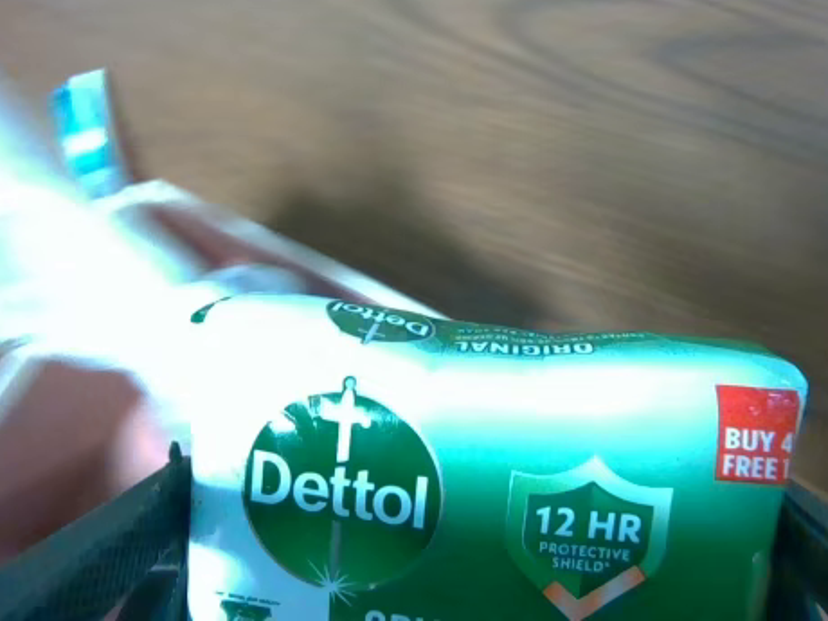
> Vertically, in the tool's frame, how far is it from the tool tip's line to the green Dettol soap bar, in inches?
In the gripper's frame, the green Dettol soap bar sits relative to its pointing line, up or down, at 0.8 inches up.
